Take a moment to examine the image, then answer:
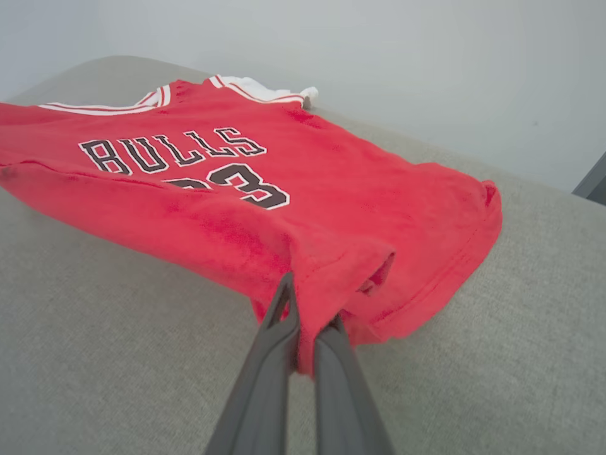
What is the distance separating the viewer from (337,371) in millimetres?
67

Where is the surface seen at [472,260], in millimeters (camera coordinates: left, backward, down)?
(-127, -234, 25)

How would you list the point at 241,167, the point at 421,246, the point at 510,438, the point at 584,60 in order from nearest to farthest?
the point at 510,438
the point at 421,246
the point at 241,167
the point at 584,60

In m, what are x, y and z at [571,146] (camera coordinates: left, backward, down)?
(-0.401, -0.456, -0.121)

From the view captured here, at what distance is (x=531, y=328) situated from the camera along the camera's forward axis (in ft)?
0.687

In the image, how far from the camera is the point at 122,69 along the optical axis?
516 millimetres

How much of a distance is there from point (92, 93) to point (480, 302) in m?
0.564

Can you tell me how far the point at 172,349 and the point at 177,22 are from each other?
82.2cm

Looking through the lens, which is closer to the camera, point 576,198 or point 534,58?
point 576,198

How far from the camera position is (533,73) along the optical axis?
0.424 meters

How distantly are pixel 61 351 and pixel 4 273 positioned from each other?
0.368ft

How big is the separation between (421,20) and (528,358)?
473 millimetres

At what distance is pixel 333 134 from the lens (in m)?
0.332

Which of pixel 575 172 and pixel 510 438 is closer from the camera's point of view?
pixel 510 438

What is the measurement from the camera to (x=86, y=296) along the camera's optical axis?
242mm

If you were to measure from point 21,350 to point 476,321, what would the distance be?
0.332 meters

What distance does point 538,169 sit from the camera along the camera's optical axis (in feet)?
1.657

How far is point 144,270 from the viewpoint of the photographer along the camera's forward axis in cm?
24.9

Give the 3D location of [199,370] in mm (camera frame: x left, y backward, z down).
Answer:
(67, -203, 93)

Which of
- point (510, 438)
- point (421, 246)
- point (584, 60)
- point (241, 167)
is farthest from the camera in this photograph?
point (584, 60)

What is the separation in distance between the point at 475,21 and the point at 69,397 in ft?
1.978

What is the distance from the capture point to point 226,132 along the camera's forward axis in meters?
0.340

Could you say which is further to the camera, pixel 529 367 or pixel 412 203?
pixel 412 203
